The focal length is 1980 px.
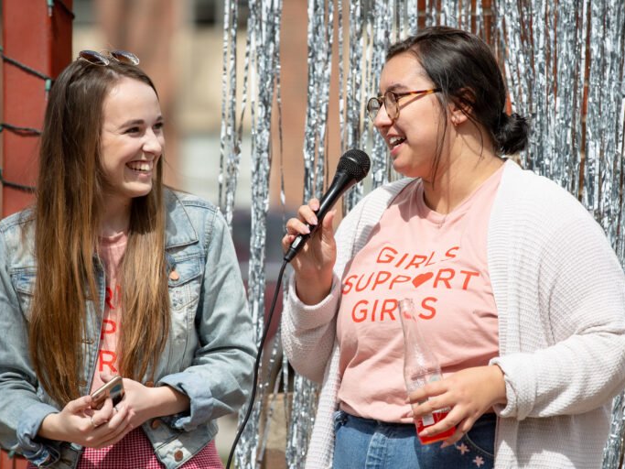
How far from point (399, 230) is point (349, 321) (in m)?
0.30

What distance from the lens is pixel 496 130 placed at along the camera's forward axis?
15.7 feet

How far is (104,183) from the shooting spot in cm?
483

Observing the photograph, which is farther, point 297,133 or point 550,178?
point 297,133

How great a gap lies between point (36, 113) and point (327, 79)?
102 centimetres

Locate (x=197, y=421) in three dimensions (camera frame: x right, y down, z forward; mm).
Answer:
(-269, 437, 4616)

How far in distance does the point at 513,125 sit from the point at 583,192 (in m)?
1.91

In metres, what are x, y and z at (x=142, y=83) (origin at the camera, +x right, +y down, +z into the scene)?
(-0.42, -0.37, 4.82)

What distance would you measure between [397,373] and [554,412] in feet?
1.30

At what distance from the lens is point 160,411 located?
451 cm

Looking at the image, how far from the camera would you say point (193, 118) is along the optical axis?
39.1 m

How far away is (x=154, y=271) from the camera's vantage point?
15.4ft

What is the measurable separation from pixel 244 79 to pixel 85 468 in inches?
99.6

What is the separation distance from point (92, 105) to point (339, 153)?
230 cm

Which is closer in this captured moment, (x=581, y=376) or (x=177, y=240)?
(x=581, y=376)

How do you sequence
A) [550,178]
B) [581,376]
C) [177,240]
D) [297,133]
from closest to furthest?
1. [581,376]
2. [177,240]
3. [550,178]
4. [297,133]

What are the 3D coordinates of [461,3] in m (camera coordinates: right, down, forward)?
(0.52, -0.80, 6.87)

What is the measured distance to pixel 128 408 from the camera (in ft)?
14.3

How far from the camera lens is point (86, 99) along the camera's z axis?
4.73m

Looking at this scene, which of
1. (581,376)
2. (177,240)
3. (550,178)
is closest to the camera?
(581,376)

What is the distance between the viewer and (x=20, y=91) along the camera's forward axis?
21.6 ft

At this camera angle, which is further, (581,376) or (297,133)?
(297,133)

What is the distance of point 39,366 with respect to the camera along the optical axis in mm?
4656
